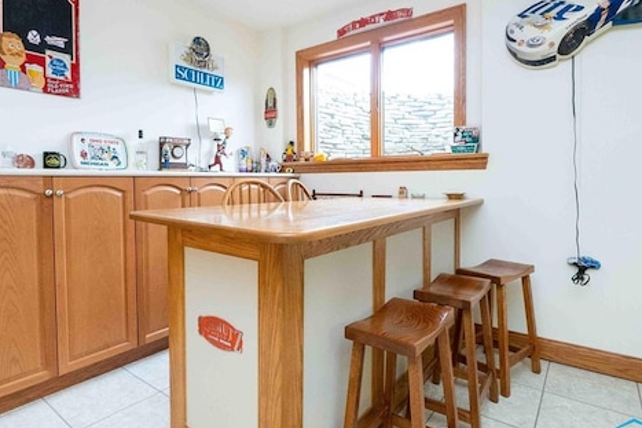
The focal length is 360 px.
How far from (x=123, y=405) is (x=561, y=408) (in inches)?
82.3

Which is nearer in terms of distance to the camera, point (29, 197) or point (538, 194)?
point (29, 197)

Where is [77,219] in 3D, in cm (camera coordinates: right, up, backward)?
(-127, -2, -185)

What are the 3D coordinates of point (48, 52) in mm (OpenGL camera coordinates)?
(-1677, 994, -2115)

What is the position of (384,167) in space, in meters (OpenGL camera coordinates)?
(0.50, 0.38, -2.88)

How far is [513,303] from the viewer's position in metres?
2.42

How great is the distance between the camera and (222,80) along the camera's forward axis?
3195 mm

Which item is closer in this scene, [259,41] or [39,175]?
[39,175]

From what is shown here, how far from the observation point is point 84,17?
2.27 meters

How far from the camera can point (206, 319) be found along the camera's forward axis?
4.14 ft

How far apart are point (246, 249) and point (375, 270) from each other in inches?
24.9

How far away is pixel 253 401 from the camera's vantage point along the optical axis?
3.79ft

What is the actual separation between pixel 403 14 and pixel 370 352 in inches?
99.7

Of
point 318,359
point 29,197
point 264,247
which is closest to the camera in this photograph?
point 264,247

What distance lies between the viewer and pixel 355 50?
3.17 m

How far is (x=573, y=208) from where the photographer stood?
2.16 m

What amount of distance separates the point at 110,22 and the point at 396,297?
2.62m

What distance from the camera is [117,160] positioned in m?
2.48

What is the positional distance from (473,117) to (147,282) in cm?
245

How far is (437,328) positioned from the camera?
4.03ft

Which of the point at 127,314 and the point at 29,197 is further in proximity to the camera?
the point at 127,314

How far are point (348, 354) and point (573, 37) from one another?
2159 millimetres

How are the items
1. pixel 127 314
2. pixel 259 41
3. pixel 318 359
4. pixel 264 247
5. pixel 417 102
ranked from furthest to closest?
pixel 259 41
pixel 417 102
pixel 127 314
pixel 318 359
pixel 264 247
